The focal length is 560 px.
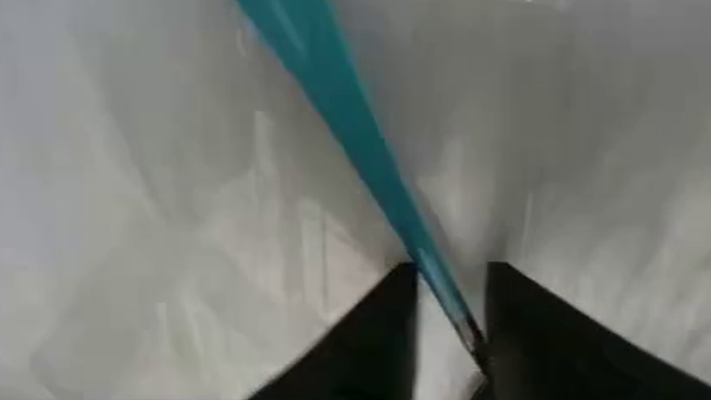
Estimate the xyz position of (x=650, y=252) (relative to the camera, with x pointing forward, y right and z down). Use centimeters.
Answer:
(10.3, 5.7, 1.0)

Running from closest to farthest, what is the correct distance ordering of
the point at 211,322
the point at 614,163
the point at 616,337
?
1. the point at 616,337
2. the point at 614,163
3. the point at 211,322

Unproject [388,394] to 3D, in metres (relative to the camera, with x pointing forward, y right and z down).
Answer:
(0.062, 0.004, 0.021)

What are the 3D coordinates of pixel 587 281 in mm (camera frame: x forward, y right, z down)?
(108, 46, 16)

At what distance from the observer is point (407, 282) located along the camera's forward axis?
0.318 ft

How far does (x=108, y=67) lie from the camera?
0.098 meters

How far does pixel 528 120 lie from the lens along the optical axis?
91 millimetres

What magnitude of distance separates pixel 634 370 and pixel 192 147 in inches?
3.04

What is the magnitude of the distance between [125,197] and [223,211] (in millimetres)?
19

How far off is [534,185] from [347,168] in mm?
34

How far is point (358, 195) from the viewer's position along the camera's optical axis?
4.03 inches

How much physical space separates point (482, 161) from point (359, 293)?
1.46 inches

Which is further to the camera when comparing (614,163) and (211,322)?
(211,322)

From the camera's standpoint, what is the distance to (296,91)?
3.71 inches

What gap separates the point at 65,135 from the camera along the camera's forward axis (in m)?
0.102

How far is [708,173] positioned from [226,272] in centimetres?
9.2

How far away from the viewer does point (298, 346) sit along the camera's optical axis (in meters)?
0.121

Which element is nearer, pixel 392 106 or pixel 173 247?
pixel 392 106

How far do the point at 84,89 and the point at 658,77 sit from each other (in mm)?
94

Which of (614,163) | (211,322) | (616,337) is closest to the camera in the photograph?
(616,337)

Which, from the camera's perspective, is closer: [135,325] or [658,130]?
[658,130]

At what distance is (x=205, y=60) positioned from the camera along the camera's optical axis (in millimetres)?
93

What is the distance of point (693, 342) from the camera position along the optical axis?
11.2cm
